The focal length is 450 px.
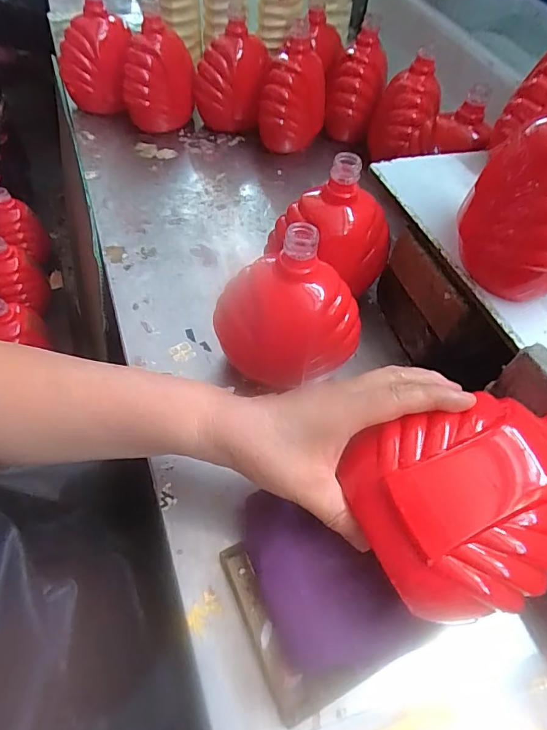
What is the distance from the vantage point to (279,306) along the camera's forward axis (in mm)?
390

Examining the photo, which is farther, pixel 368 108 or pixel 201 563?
pixel 368 108

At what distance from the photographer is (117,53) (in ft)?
2.18

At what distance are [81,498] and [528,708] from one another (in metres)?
0.41

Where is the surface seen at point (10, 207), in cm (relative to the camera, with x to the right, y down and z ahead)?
(-54.4, -32.5, 91.0)

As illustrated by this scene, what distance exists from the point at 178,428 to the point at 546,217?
0.30m

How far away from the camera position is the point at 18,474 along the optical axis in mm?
434

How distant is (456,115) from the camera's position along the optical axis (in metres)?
0.55

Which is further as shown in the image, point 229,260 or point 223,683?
point 229,260

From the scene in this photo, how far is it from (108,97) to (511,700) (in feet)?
2.88

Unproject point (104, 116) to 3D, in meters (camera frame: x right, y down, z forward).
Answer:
(-0.287, -0.419, 0.742)

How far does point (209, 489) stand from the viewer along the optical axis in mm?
403

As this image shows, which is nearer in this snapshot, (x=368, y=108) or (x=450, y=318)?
(x=450, y=318)

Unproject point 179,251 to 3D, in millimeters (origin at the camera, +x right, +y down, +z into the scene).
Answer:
(-123, -148, 580)

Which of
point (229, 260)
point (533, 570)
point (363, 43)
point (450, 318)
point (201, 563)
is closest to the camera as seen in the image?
point (533, 570)

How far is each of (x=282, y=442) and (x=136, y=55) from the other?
2.167 feet

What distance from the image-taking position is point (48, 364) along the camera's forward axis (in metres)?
0.33

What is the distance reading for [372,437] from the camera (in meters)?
0.30

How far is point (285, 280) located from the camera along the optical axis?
14.81 inches

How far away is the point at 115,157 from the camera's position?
0.69 metres

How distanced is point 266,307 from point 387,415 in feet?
0.52

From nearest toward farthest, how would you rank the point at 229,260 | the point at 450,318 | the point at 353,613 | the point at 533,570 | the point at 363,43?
the point at 533,570 → the point at 353,613 → the point at 450,318 → the point at 229,260 → the point at 363,43

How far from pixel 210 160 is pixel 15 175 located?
1135mm
